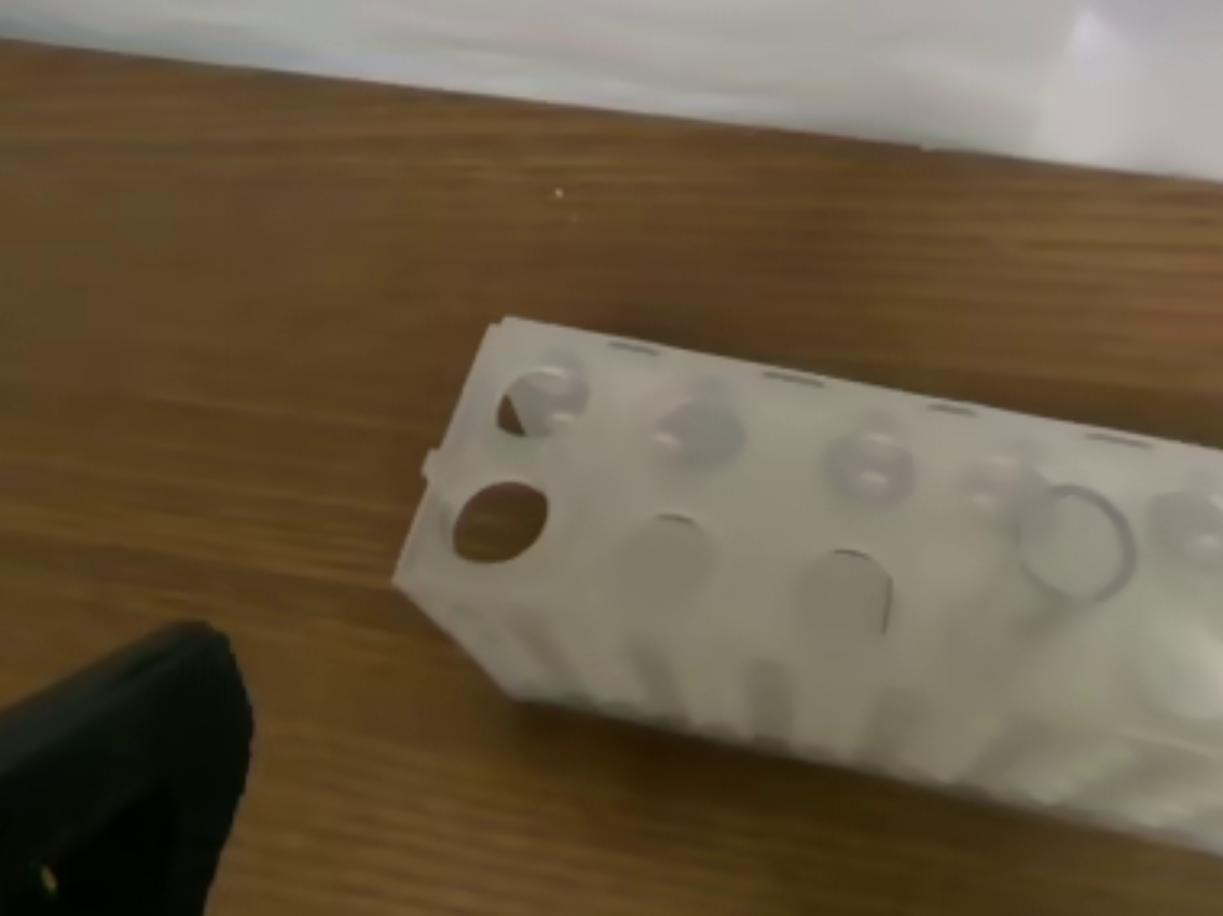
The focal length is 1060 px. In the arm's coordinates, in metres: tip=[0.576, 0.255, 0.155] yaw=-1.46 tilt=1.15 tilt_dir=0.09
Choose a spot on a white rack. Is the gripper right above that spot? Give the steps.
White rack: at (926, 593)
Going straight down, the gripper lands at: (775, 870)
Offset right in the picture ≈ 0.025 m
Offset up in the picture ≈ 0.033 m
Picture right, in the arm's axes = (cos(yaw), sin(yaw)) = (cos(-1.46), sin(-1.46)) = (0.111, -0.994)
Picture up, in the arm's axes = (-sin(yaw), cos(yaw)) = (0.994, 0.111)
Move = offset right × picture right + offset up × picture up = 0.025 × (0.111, -0.994) + 0.033 × (0.994, 0.111) = (0.036, -0.021) m
New position = tip + move = (0.576, 0.255) + (0.036, -0.021) = (0.612, 0.234) m
Length of the move = √(0.036² + (-0.021)²) = 0.042 m
Lined up (within 0.02 m)? 0.042 ≥ 0.02, so no
